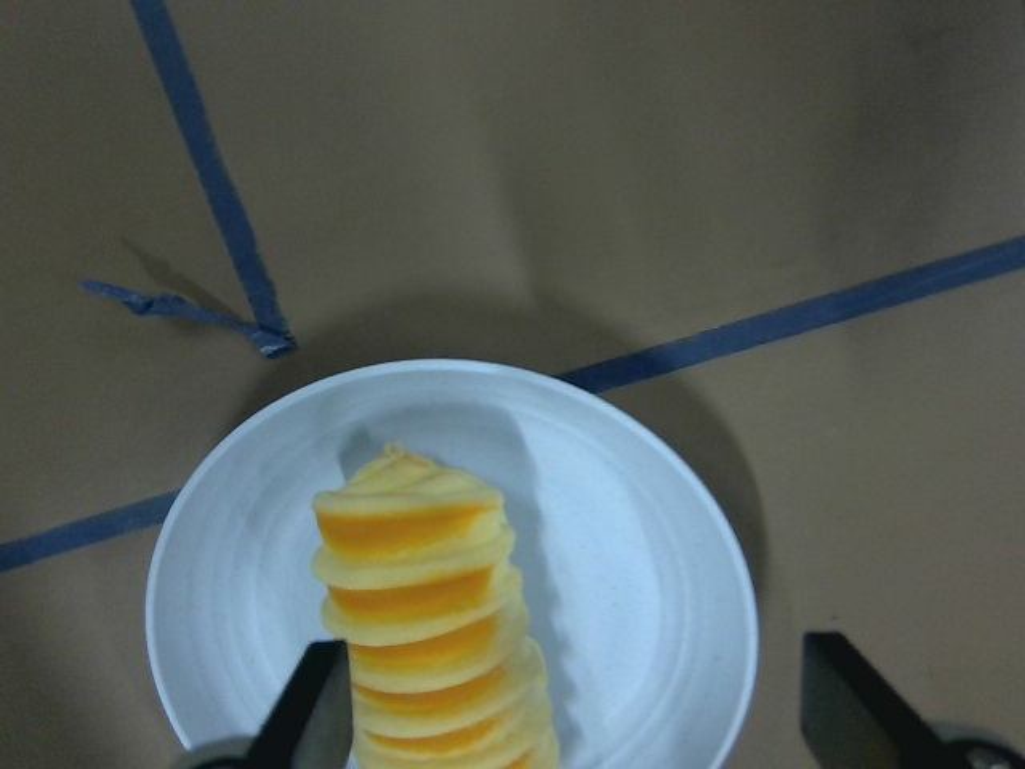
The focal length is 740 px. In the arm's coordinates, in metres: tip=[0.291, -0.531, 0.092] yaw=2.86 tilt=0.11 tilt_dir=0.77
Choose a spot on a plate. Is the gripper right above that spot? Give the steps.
Plate: pixel (628, 556)
Where the gripper would land: (566, 497)
Error right in the picture ≈ 0.021 m
Error up in the picture ≈ -0.022 m
Picture right, in the arm's axes = (cos(yaw), sin(yaw)) = (cos(2.86), sin(2.86)) = (-0.961, 0.278)
Picture up, in the arm's axes = (-sin(yaw), cos(yaw)) = (-0.278, -0.961)
Move = error right * picture right + error up * picture up = 0.021 * (-0.961, 0.278) + (-0.022) * (-0.278, -0.961) = (-0.014, 0.027) m
Goal = tip + move = (0.291, -0.531) + (-0.014, 0.027) = (0.277, -0.504) m
Length of the move = sqrt((-0.014)^2 + 0.027^2) = 0.030 m
Lined up (within 0.02 m)? 0.030 >= 0.02, so no
